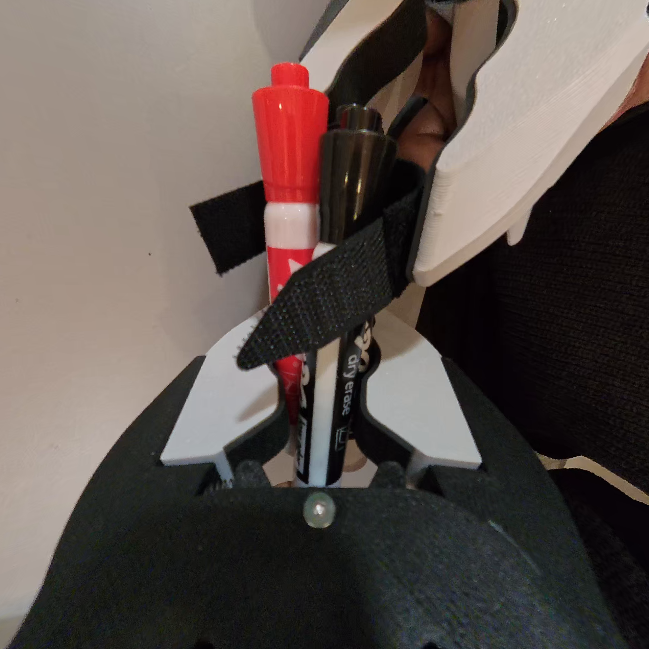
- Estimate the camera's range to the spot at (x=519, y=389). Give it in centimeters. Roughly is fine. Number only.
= 23
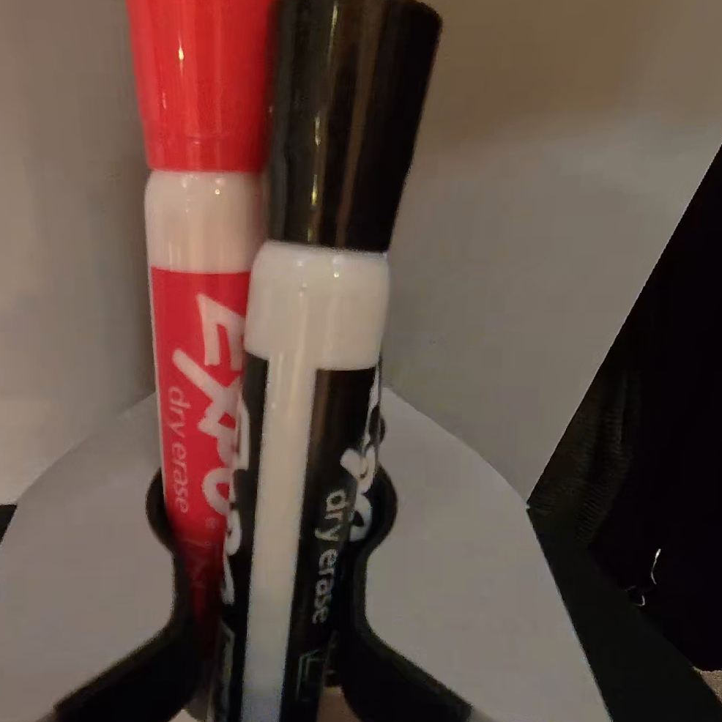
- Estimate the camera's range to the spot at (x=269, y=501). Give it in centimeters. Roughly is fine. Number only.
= 7
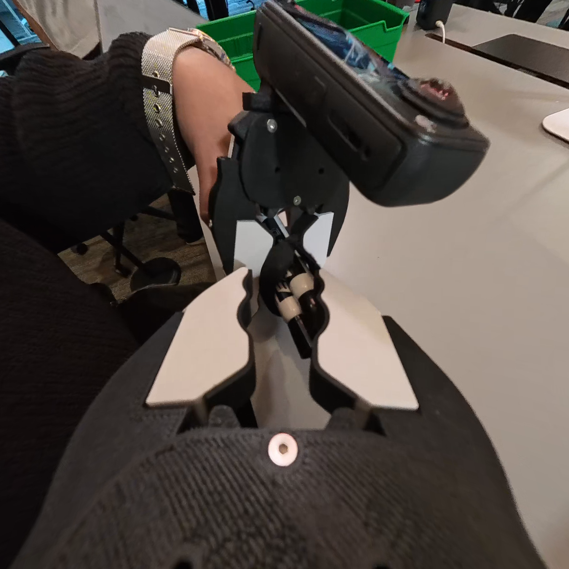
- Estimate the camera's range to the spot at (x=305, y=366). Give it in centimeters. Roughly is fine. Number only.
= 21
